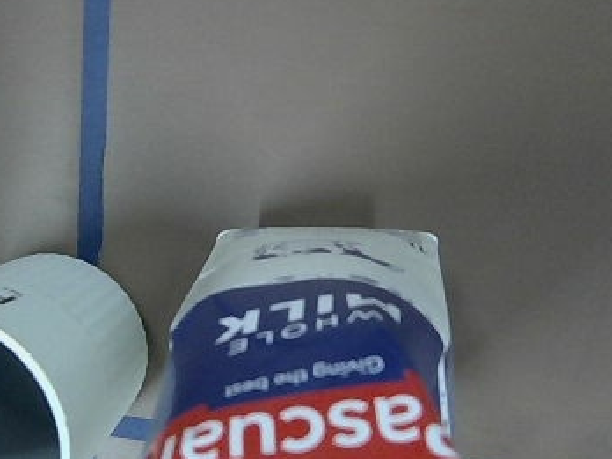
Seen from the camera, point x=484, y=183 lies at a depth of 29.5 cm.
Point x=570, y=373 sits 30.3 cm from the camera.
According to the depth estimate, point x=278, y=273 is 18.8 cm from the camera.
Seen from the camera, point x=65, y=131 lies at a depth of 30.4 cm.
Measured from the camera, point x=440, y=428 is 13.4 cm away.
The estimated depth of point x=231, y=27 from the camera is 29.3 cm.
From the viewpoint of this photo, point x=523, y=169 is 29.3 cm away.
